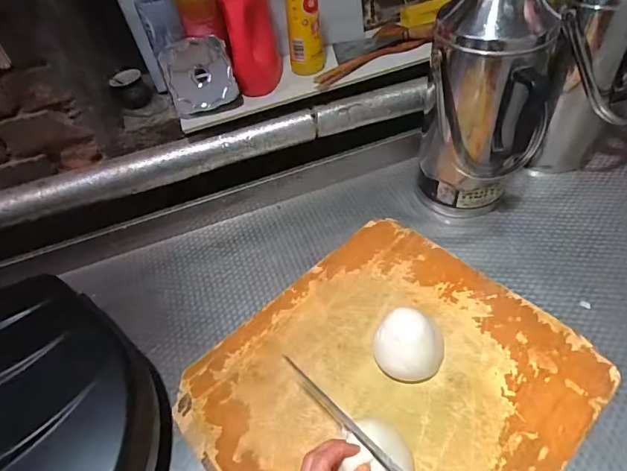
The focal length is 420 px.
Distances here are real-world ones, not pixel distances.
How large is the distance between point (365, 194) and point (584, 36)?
1.307 ft

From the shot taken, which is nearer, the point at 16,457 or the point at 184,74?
the point at 16,457

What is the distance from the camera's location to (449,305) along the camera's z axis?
59.0 cm

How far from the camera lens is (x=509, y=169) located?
0.641m

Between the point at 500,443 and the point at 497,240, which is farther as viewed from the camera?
the point at 497,240

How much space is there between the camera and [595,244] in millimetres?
656

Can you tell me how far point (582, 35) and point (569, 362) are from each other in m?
0.454

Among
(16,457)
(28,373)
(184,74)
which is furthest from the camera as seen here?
(184,74)

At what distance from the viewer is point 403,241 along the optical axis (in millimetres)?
670

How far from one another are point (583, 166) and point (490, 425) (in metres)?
0.523

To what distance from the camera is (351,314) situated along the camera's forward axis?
59.6 cm

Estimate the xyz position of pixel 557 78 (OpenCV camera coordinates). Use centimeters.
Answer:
(38.8, -25.0, 66.3)

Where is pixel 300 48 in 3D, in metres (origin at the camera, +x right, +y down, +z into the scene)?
(-0.021, -0.300, 0.669)

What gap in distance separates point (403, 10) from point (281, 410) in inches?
28.09

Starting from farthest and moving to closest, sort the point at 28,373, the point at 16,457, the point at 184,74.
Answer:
the point at 184,74 > the point at 28,373 > the point at 16,457

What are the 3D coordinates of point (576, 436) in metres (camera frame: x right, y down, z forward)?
(0.298, 0.227, 0.471)

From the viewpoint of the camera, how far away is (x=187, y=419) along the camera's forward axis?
0.527 meters

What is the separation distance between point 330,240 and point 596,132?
1.619ft

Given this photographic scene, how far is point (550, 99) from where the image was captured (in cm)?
68.4

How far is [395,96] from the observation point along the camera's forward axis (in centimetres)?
72.3

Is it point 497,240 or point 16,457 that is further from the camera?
point 497,240

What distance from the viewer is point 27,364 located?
0.455 metres

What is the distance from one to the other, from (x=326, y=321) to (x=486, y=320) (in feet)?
0.720
